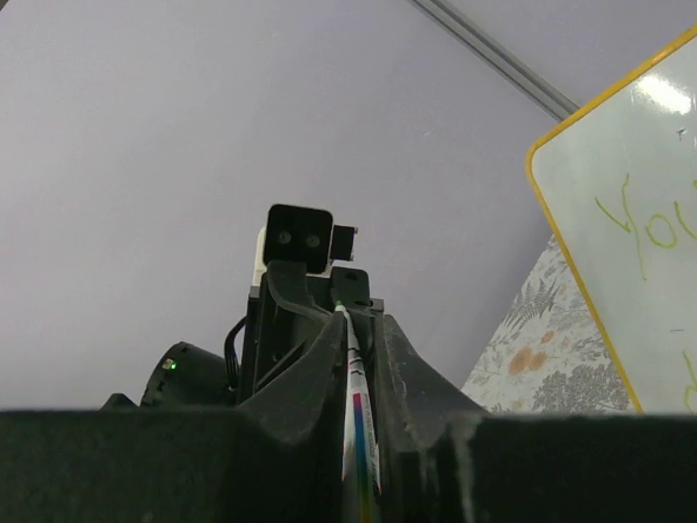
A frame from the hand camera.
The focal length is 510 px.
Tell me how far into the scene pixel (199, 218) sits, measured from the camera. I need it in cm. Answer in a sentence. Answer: In camera coordinates, pixel (199, 218) has a depth of 81.2 cm.
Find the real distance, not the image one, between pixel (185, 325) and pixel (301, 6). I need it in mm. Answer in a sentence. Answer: A straight line from pixel (185, 325) to pixel (301, 6) would be 561 mm long.
